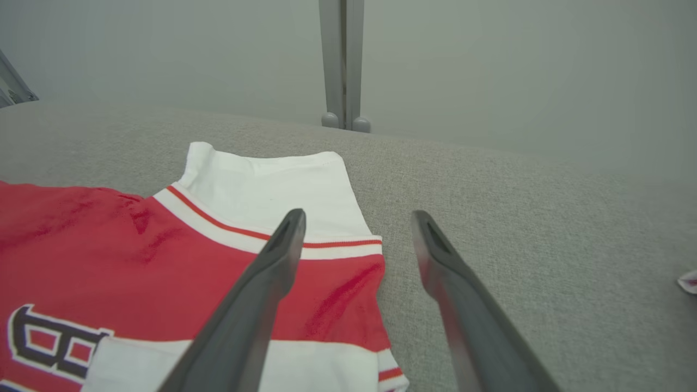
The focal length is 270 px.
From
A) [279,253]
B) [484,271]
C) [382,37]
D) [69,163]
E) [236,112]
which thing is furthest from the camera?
[236,112]

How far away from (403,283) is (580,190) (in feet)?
0.65

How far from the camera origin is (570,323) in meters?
0.14

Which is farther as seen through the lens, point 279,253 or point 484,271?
point 484,271

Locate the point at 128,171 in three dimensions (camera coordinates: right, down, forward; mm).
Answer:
(-204, -22, 245)

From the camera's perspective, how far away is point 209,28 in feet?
1.74

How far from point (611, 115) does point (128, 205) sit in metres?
0.71

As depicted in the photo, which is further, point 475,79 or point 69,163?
point 475,79

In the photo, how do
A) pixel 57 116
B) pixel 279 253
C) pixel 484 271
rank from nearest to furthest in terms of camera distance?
1. pixel 279 253
2. pixel 484 271
3. pixel 57 116

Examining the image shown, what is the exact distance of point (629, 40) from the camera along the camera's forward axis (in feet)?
1.28

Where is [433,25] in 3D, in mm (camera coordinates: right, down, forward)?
(148, -288, 447)

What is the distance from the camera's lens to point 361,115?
0.59 metres

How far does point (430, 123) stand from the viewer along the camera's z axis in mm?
560

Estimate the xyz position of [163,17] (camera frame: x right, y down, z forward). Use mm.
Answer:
(-377, -366, 533)

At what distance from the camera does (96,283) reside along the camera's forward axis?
15.2cm

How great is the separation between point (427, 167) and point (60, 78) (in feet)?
3.34

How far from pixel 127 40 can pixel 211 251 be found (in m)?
0.70

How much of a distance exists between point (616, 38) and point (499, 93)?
7.16 inches

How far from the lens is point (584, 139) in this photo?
1.654 ft

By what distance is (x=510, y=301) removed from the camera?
153 millimetres

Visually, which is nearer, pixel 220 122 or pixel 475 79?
pixel 220 122

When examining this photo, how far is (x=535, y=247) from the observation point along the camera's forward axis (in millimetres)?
181

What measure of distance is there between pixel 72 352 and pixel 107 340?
0.067 feet
